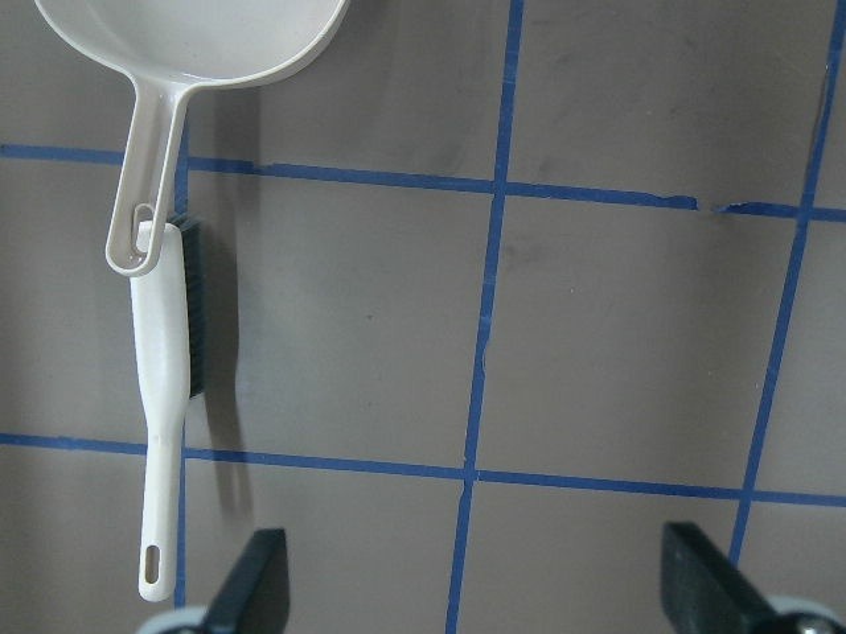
To close the horizontal gap between the brush handle located at <160, 307> and the gripper by moving only the brush handle located at <160, 307>, should it be shifted right or left?
right

If paint floods the photo upward from the bottom, does the dustpan handle located at <146, 188> stay clear of it longer than the brush handle located at <160, 307>?
yes

Suppose the robot wants the dustpan handle located at <146, 188> dead centre in its view. Should it rotate the camera right or left?
left

Suppose a hand presses on the camera-view right side of the brush handle located at <160, 307> and shoves it sideways; will the brush handle located at <160, 307> go toward the gripper or away from the gripper?
away from the gripper

